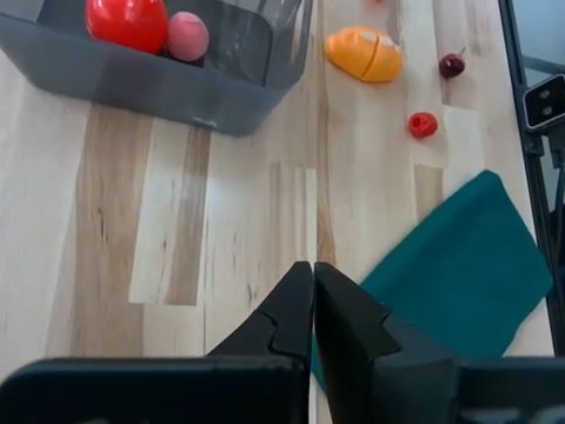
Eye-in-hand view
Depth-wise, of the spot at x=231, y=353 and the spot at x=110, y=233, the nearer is the spot at x=231, y=353.
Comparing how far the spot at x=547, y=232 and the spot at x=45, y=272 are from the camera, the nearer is the spot at x=45, y=272.
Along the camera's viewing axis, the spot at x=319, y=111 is 0.334 m out.
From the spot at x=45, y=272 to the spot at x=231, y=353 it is 0.233 m.
